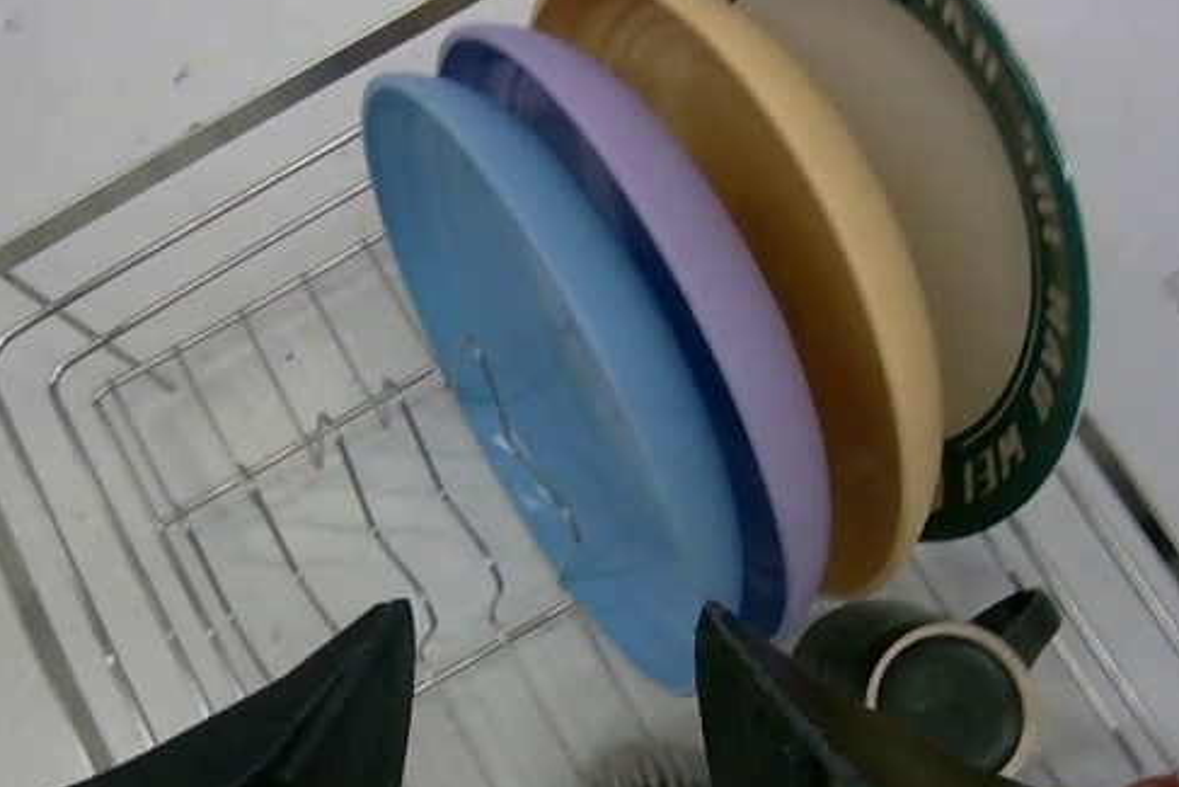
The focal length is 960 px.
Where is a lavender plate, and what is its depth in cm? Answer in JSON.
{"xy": [594, 124], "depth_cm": 19.9}
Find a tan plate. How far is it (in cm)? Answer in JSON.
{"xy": [727, 90], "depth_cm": 21.7}
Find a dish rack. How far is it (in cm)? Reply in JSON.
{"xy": [211, 446], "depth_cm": 40.4}
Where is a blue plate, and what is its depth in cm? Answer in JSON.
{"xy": [594, 429], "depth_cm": 31.3}
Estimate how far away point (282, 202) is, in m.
0.420
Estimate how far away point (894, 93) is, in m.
0.239
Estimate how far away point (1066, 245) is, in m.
0.208
